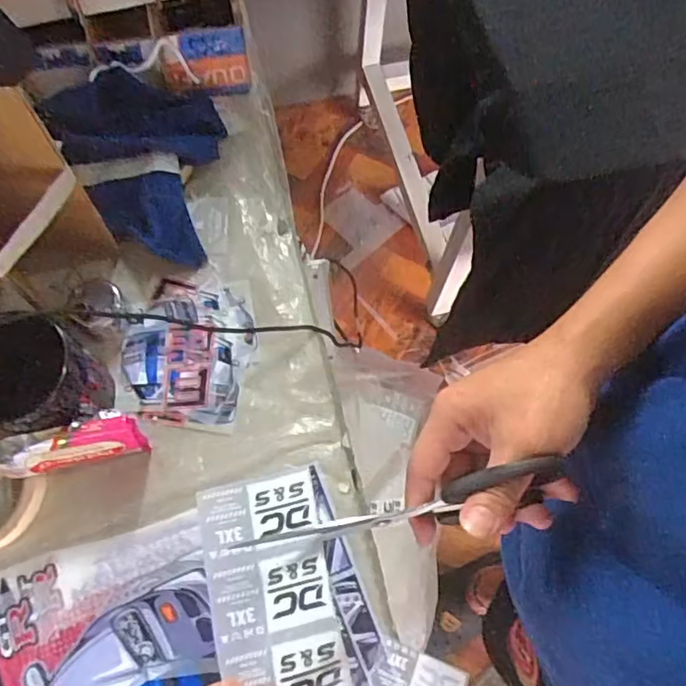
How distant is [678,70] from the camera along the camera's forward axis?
1.477 ft

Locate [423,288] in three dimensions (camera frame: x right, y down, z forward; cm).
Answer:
(19.1, -13.0, 138.6)

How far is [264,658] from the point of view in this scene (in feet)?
1.004

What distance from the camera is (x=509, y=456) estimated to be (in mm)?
295

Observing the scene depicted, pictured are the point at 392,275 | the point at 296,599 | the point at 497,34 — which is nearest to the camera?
the point at 296,599

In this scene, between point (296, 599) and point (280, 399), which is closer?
point (296, 599)

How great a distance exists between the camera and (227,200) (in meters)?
0.545

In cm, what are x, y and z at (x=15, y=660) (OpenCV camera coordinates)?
(-23.6, 22.9, 42.1)

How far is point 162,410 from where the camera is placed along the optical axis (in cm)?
48.5

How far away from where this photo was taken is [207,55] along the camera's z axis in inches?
21.42

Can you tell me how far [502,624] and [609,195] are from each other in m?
0.496

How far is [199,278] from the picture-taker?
52.7 cm

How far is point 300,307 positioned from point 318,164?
108.6 cm

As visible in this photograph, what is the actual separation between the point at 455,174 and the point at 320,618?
0.379 metres

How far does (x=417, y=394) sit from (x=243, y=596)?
0.539 metres

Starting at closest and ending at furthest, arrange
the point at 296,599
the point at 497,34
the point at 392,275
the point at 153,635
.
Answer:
the point at 296,599, the point at 153,635, the point at 497,34, the point at 392,275

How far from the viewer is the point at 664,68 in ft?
1.477

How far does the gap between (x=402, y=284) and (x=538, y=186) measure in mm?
955

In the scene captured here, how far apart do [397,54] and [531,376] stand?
1.373 m

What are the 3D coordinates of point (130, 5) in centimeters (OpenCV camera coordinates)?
(-19.2, -30.4, 52.5)

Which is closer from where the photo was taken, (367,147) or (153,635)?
(153,635)

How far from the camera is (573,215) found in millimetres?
490

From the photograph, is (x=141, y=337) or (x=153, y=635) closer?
(x=153, y=635)
